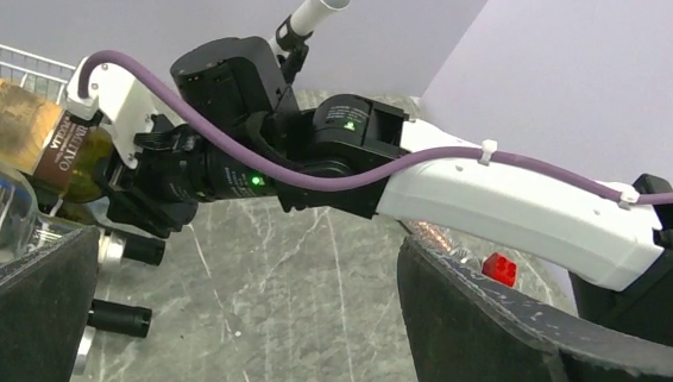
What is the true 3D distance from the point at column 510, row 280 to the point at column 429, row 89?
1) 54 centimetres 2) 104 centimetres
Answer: 1
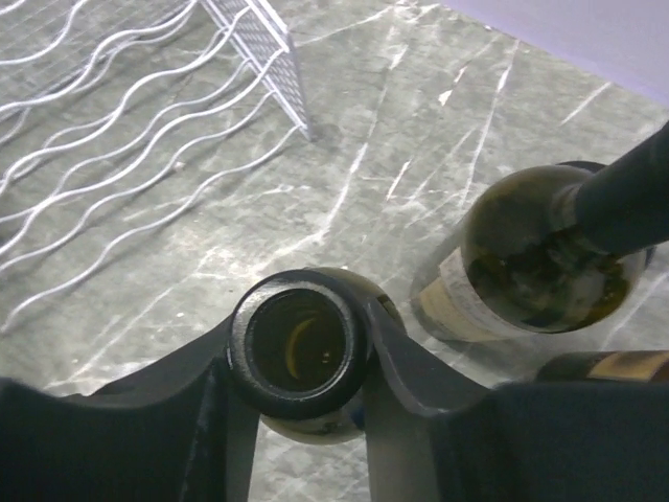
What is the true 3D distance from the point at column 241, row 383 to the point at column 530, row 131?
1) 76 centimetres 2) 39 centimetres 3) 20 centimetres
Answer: 2
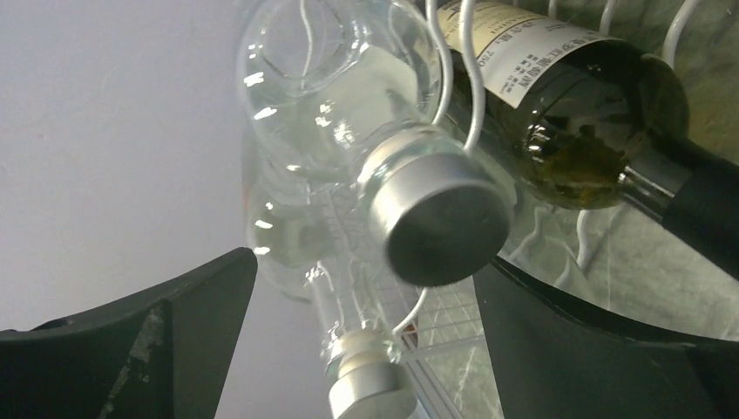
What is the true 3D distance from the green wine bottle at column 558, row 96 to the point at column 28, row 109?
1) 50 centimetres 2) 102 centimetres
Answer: 1
